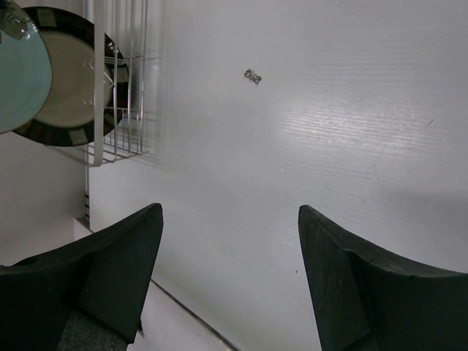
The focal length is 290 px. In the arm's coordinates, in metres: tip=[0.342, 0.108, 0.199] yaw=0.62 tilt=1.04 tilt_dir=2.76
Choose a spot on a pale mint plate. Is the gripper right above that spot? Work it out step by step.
Pale mint plate: at (25, 62)
Spot straight below the gripper: (361, 185)
Gap right in the picture ≈ -0.363 m
Gap up in the picture ≈ 0.152 m
Picture right, in the arm's axes = (cos(yaw), sin(yaw)) = (cos(0.62), sin(0.62)) = (0.814, 0.581)
Picture up, in the arm's axes = (-sin(yaw), cos(yaw)) = (-0.581, 0.814)
Move = gap right * picture right + gap up * picture up = -0.363 * (0.814, 0.581) + 0.152 * (-0.581, 0.814) = (-0.384, -0.087) m
Goal = tip + move = (0.342, 0.108) + (-0.384, -0.087) = (-0.042, 0.021) m
Distance to move = sqrt((-0.384)^2 + (-0.087)^2) = 0.394 m
Lined up (within 0.02 m)? 0.394 >= 0.02, so no
